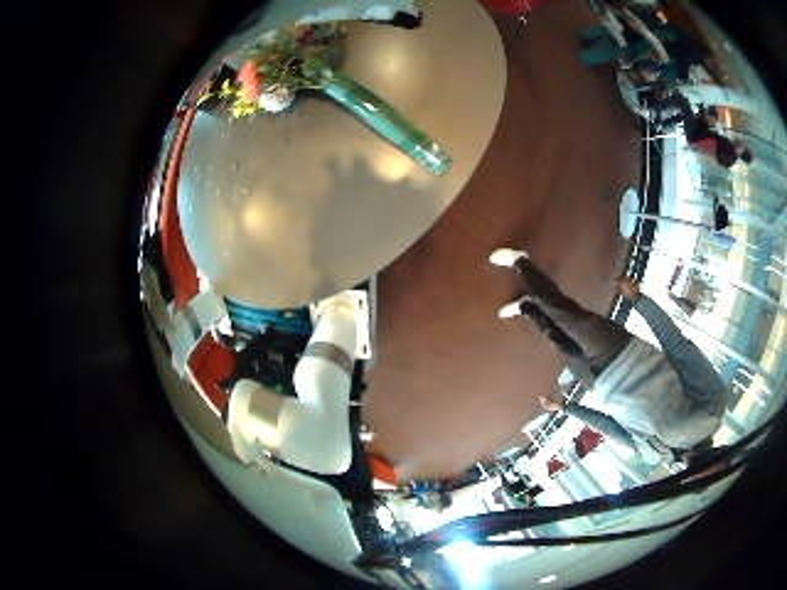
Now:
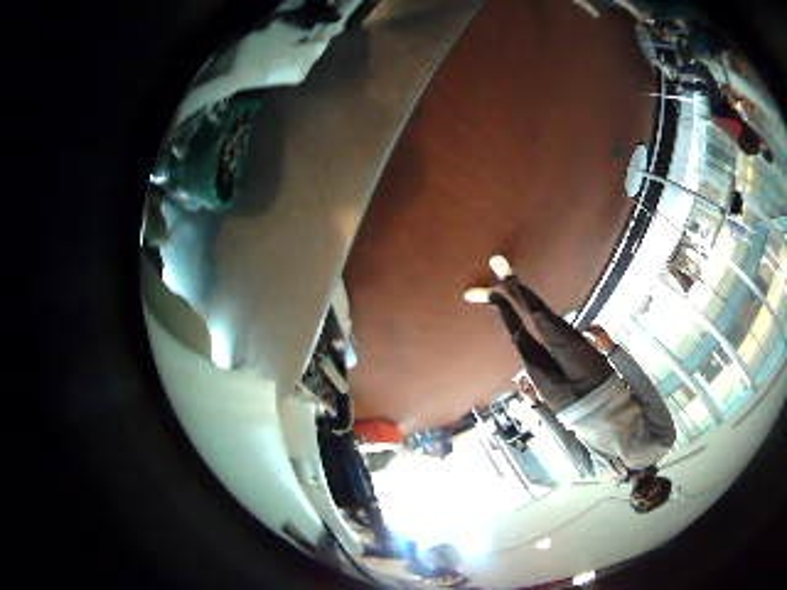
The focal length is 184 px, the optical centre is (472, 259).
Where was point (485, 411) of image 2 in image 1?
[491, 468]
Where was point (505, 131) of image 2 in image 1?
[510, 188]
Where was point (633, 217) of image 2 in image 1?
[632, 257]
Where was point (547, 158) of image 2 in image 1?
[544, 208]
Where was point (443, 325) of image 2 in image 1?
[456, 354]
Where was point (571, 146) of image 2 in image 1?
[564, 197]
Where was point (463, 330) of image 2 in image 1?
[474, 362]
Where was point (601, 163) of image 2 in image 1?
[593, 209]
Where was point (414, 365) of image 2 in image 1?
[423, 395]
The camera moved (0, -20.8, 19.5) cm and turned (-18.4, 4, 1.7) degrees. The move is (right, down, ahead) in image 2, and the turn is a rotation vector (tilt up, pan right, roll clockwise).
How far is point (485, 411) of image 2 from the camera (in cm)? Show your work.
Match in image 1: (491, 468)
Lens distortion: too large to triangulate
Estimated depth ≈ 376.3 cm
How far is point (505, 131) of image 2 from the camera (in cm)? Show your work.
Match in image 1: (510, 188)
Lens distortion: too large to triangulate
Estimated depth ≈ 77.9 cm
